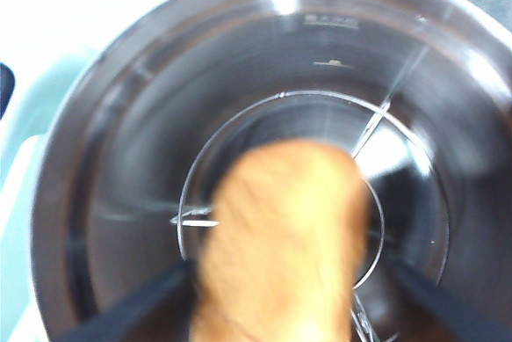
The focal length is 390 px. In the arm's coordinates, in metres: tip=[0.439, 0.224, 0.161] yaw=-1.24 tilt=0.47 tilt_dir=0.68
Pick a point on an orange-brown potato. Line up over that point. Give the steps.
Orange-brown potato: at (281, 257)
Spot straight below the gripper: (291, 270)
Error right in the picture ≈ 0.000 m
Error up in the picture ≈ 0.006 m
Picture right, in the arm's axes = (cos(yaw), sin(yaw)) = (cos(-1.24), sin(-1.24)) = (0.325, -0.946)
Picture up, in the arm's axes = (-sin(yaw), cos(yaw)) = (0.946, 0.325)
Move = error right × picture right + error up × picture up = 0.000 × (0.325, -0.946) + 0.006 × (0.946, 0.325) = (0.006, 0.002) m
New position = tip + move = (0.439, 0.224) + (0.006, 0.002) = (0.445, 0.226) m
Length of the move = √(0.006² + 0.002²) = 0.006 m
Lined up already (within 0.02 m)? 0.006 < 0.02, so yes
